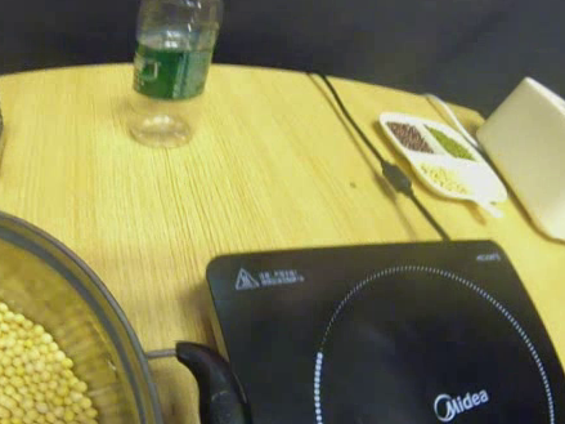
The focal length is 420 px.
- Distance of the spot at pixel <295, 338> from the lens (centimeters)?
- 19.8 centimeters.
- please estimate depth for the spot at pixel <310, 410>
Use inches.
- 6.8 inches.
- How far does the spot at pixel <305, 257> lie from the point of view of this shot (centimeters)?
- 23.9 centimeters.
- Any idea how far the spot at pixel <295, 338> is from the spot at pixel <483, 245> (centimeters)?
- 19.7 centimeters.
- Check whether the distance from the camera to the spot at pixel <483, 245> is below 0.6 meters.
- Yes.
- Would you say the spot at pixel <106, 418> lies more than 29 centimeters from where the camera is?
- No.
